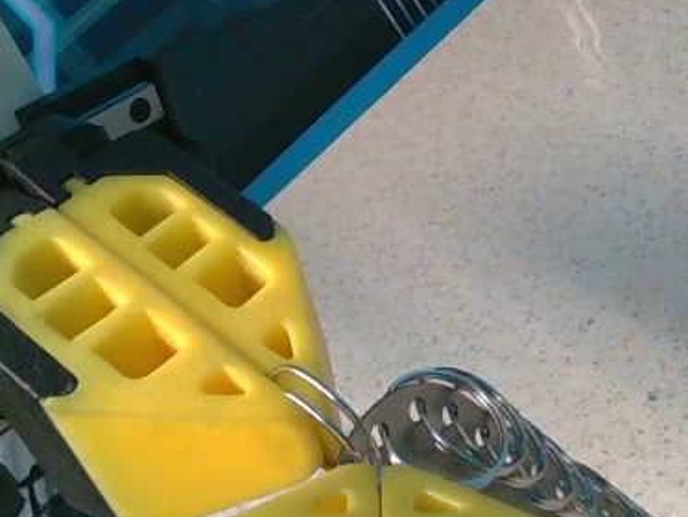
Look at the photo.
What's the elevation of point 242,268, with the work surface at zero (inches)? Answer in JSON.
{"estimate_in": 11.1}
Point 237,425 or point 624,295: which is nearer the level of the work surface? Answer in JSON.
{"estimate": "point 624,295"}
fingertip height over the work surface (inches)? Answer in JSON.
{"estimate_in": 10.6}
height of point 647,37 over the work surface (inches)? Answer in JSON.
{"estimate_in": 0.0}
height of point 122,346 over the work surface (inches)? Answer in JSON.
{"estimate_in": 11.4}
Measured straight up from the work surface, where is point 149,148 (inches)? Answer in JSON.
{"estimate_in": 11.8}
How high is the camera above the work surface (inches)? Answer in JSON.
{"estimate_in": 13.6}
